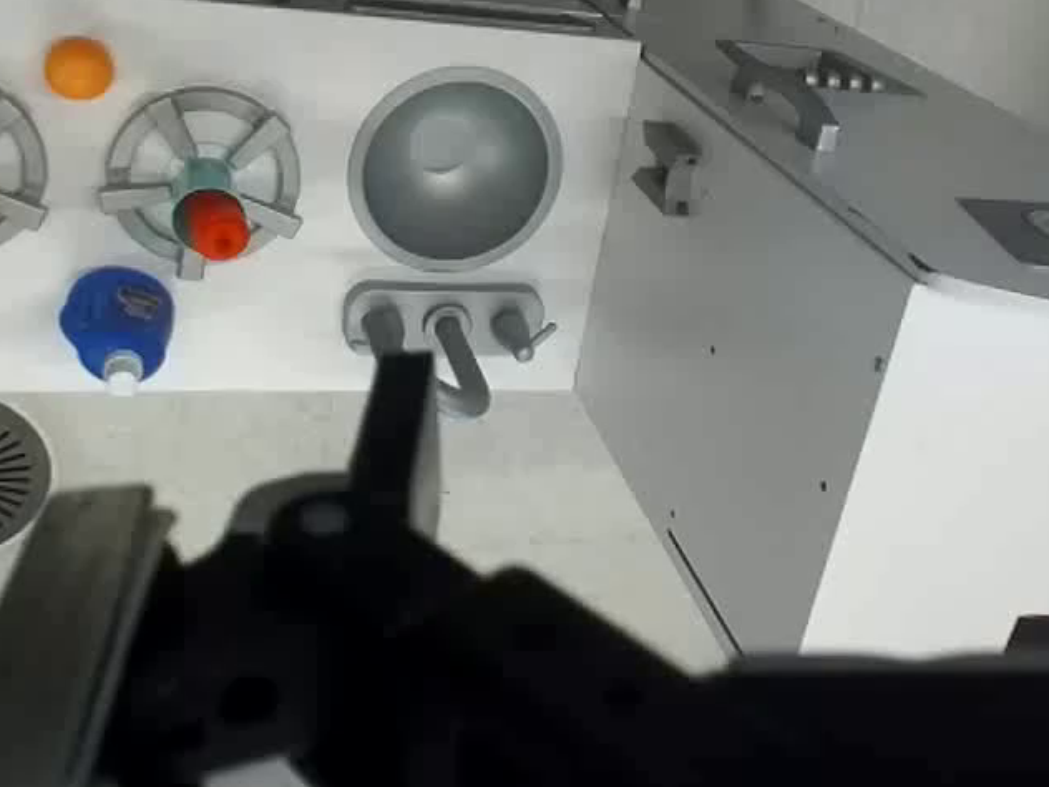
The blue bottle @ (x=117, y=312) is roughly 88 mm across.
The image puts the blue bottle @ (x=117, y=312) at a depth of 856 mm.
